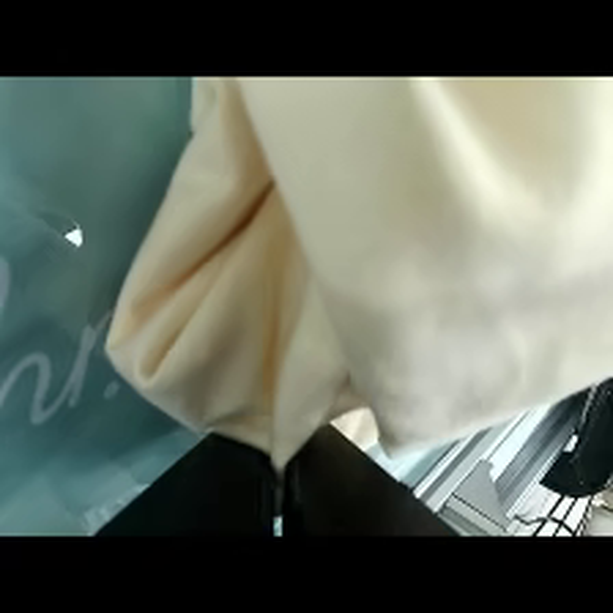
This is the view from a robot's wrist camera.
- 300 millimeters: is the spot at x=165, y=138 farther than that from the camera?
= no
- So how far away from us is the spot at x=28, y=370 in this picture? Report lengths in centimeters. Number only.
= 10.8
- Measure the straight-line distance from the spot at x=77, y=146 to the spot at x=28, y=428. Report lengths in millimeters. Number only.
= 49
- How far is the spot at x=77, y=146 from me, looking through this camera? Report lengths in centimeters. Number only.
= 9.7
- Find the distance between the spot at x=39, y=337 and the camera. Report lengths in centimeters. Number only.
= 10.6
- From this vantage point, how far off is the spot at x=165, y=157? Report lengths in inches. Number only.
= 4.2
